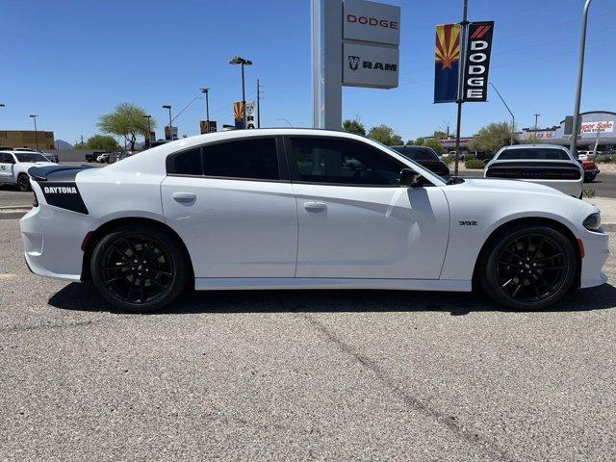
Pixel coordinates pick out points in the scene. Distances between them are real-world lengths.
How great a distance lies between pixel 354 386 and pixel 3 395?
210 centimetres

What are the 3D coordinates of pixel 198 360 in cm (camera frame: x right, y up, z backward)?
(-76, -90, -331)

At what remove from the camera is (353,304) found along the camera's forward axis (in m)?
4.45

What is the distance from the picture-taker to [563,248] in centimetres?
415

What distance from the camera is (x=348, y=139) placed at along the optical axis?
424 centimetres

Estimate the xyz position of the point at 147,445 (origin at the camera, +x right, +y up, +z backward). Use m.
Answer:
(-0.80, -1.07, -2.37)

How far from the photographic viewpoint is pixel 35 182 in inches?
164

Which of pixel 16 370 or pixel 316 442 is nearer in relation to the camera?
pixel 316 442

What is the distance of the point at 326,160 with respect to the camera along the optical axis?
14.0ft

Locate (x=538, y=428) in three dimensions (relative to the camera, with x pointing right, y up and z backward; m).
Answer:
(1.22, -1.05, -2.53)

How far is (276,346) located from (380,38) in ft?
29.9

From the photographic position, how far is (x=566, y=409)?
2707mm

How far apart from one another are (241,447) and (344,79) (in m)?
9.09

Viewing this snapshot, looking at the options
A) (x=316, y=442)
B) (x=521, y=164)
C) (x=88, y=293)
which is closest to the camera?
(x=316, y=442)

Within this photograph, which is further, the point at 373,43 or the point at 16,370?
the point at 373,43

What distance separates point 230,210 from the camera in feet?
13.3

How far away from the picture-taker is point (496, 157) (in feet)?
37.6

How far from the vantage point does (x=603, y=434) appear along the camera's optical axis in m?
2.46

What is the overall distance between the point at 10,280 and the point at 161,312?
224 cm

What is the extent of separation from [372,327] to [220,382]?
1.41 m

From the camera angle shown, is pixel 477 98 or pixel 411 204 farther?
pixel 477 98

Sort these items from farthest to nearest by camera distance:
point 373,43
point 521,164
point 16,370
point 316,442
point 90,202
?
point 373,43 → point 521,164 → point 90,202 → point 16,370 → point 316,442

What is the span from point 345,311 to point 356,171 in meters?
1.25
